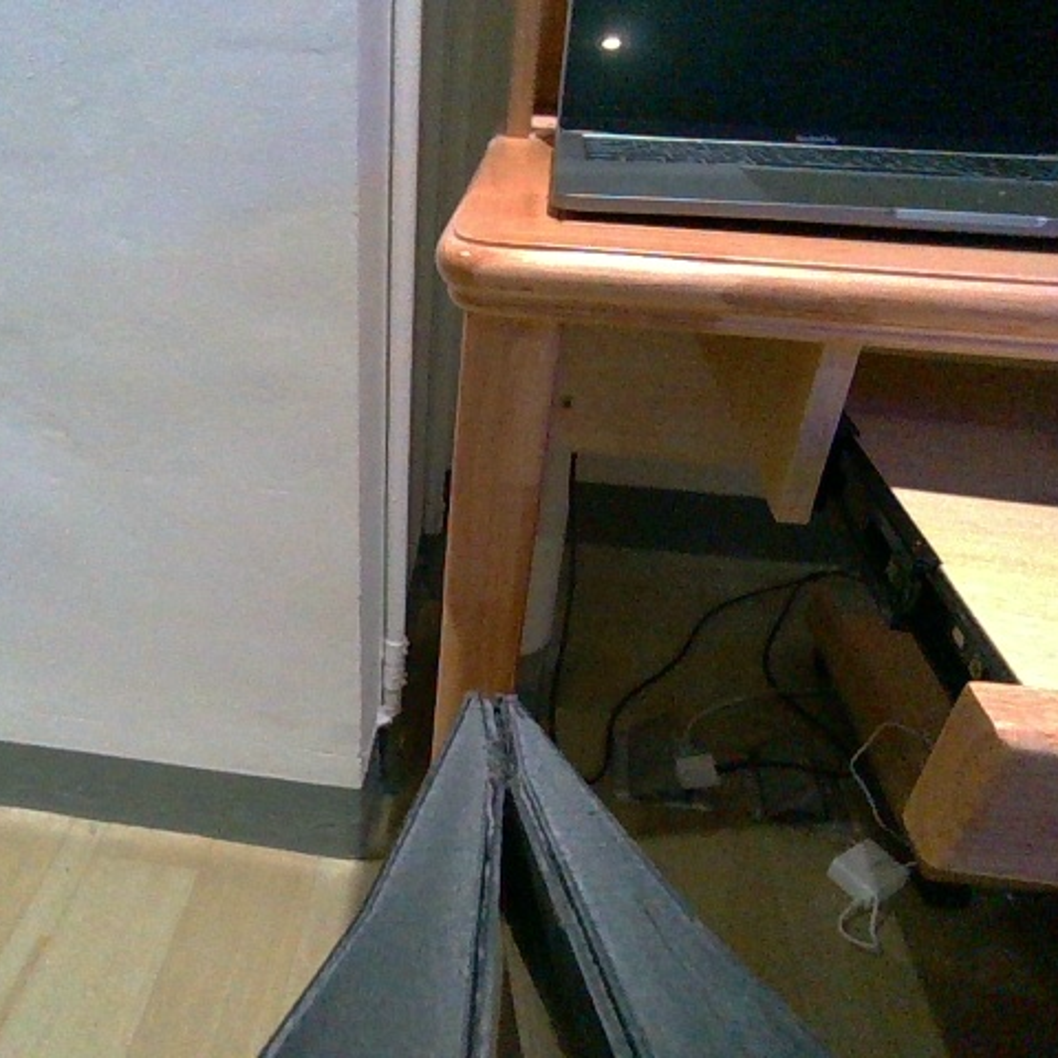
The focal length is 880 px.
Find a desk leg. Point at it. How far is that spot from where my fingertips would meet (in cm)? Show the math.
Where the fingertips would meet: at (483, 726), depth ≈ 10.2 cm
Desk leg: at (508, 353), depth ≈ 34.5 cm
Forward = object depth − fingertip depth = 34.5 − 10.2 = 24.3 cm
Right of the fingertips ≈ 3.1 cm
Down from the fingertips ≈ -9.5 cm
Total distance = √(forward² + right² + down²) = √(24.3² + 3.1² + (-9.5)²) = 26.3 cm
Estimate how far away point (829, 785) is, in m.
1.132
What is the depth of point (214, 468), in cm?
73.9
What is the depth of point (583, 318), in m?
0.319
